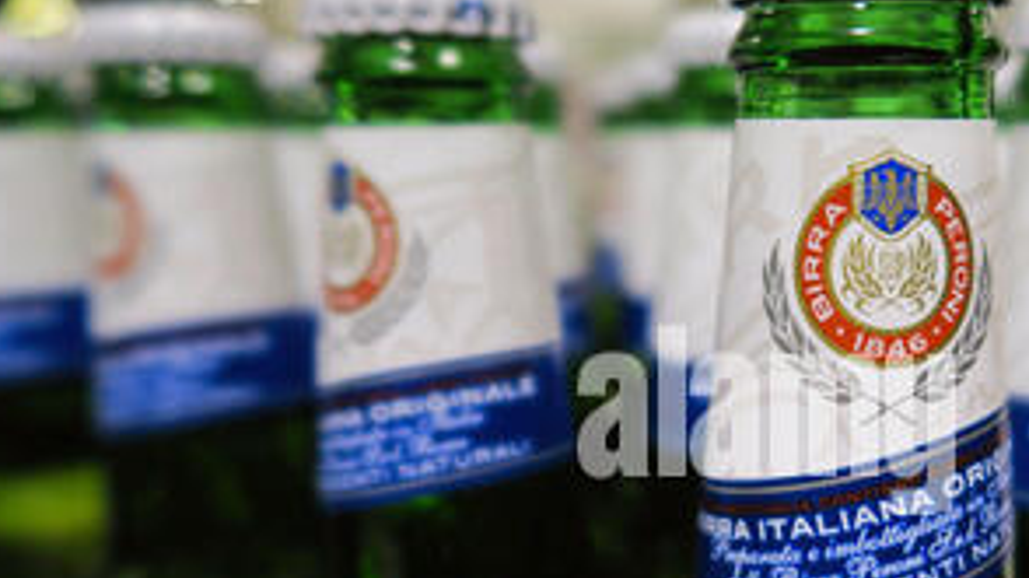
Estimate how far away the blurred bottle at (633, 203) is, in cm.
28.7
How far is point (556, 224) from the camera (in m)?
0.27
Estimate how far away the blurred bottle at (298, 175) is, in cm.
31.6
